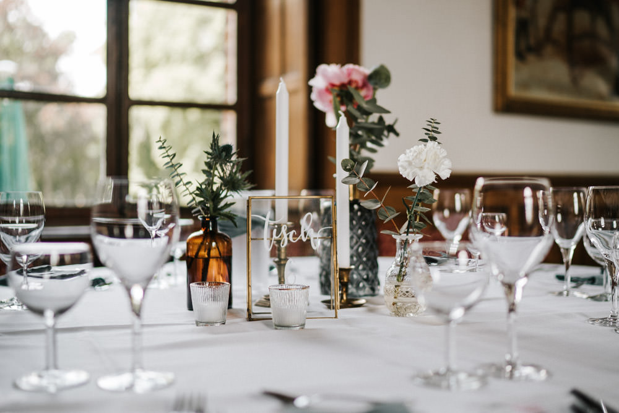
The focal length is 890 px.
Q1. Exceeds 0.12 m in width: the amber glass bottle @ <209, 257>? Answer yes or no.
A1. No

Q2. Which one's further back, the grey textured vase @ <358, 254> or the clear drinking glass @ <133, 259>? Reply in plain English.
A2. The grey textured vase sits farther back.

Q3. Do you know how wide the white taper candle @ <341, 192> is? Reply in plain English.
A3. 0.02 m or so.

Q4. Let me know the depth of the table centerpiece arrangement @ <363, 143>. Reply in plain English.
A4. Close to 1.47 m.

Q5. Work out how far the grey textured vase @ <358, 254> is from the amber glass bottle @ <209, 257>. Reply in plain English.
A5. The distance is about 0.26 m.

Q6. For a two-finger grasp, how wide is the grey textured vase @ <358, 254>? Reply in plain English.
A6. My estimate is 0.10 m.

Q7. How far should the jaws open to grab the clear drinking glass @ <133, 259>? Reply in plain English.
A7. Approximately 0.08 m.

Q8. real length of the white taper candle @ <341, 192>? Reply in plain English.
A8. My estimate is 0.24 m.

